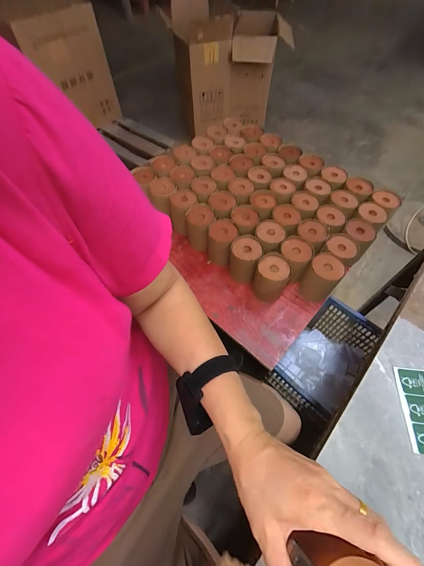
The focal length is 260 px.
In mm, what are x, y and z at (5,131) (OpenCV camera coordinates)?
(-108, -79, 135)

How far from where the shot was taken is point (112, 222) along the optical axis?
19.9 cm

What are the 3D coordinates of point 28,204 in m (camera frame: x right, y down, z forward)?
(-0.108, -0.046, 0.152)

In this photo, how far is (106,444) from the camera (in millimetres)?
270

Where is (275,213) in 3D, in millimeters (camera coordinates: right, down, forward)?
(183, -198, 741)

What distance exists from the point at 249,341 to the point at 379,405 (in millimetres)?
337

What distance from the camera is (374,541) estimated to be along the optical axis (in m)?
0.18

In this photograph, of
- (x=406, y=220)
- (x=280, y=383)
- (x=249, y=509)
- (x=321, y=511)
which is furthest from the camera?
(x=406, y=220)

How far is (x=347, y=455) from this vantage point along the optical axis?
312 mm

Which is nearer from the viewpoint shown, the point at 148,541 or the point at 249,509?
the point at 249,509

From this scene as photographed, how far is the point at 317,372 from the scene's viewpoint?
33.98 inches

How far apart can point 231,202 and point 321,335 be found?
0.67 meters

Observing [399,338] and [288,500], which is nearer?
[288,500]

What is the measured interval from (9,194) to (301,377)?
970mm

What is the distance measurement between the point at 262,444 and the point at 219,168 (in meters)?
0.79

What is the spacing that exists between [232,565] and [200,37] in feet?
5.71

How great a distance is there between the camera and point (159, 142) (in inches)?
66.93

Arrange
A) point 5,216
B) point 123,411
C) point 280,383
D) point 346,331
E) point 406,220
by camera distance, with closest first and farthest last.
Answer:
1. point 5,216
2. point 123,411
3. point 280,383
4. point 346,331
5. point 406,220

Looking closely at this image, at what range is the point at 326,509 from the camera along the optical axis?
0.667ft

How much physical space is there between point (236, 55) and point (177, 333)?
2020mm

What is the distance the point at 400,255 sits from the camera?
4.305 feet

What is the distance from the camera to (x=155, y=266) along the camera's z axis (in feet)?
0.83

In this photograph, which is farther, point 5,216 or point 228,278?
point 228,278
